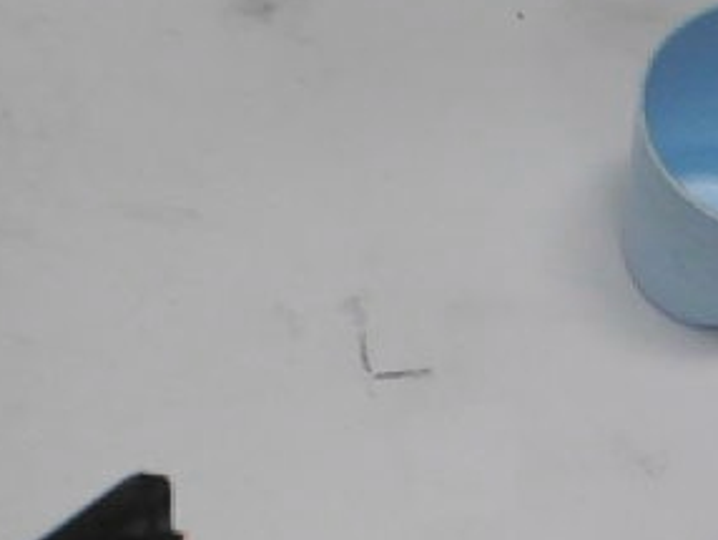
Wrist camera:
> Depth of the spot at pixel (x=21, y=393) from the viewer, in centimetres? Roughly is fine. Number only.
37
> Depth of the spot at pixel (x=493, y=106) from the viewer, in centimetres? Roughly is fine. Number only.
41
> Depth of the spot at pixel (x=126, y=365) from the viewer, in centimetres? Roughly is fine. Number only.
37
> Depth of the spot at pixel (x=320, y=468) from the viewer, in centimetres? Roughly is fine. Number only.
36
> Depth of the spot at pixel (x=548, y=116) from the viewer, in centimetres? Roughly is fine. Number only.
41
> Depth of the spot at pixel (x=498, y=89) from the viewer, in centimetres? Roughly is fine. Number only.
42
